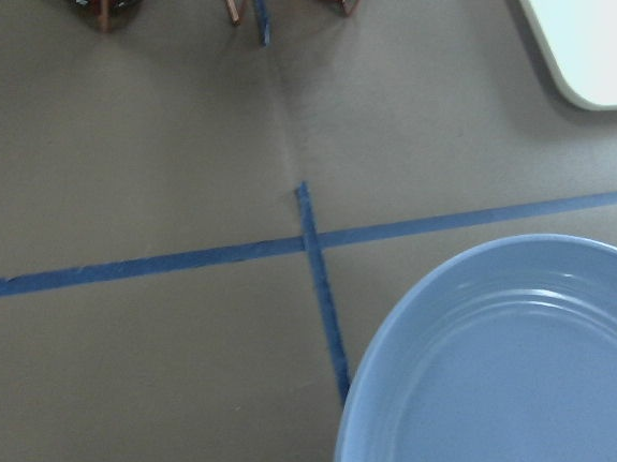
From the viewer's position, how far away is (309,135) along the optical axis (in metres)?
0.354

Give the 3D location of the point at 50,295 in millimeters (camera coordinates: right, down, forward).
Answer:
(-139, 35, 267)

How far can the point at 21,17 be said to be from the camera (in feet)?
1.069

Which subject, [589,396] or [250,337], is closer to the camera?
[589,396]

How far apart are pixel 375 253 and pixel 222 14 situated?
209mm

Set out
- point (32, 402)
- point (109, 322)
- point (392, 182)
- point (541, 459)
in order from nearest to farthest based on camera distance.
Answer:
point (541, 459) < point (32, 402) < point (109, 322) < point (392, 182)

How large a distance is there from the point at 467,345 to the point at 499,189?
21.1cm

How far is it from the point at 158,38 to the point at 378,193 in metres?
0.187

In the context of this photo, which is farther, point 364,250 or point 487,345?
point 364,250

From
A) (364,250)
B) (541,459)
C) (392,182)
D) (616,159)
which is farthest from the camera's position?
(616,159)

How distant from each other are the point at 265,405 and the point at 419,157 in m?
0.211

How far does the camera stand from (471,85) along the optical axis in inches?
16.54

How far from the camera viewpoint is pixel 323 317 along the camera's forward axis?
30.5 centimetres

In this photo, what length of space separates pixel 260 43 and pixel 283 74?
0.099 feet

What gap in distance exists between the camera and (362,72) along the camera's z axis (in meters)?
0.390

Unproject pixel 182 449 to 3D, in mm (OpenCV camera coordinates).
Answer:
(-65, 114, 257)

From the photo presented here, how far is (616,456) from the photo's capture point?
0.678 ft

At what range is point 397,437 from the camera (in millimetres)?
189

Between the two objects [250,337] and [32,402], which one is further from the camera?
[250,337]

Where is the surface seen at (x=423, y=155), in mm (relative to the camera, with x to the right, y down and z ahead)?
(86, -56, 377)

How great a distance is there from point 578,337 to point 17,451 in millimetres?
267

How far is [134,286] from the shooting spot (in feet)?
0.920

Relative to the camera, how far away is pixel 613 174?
0.431 meters
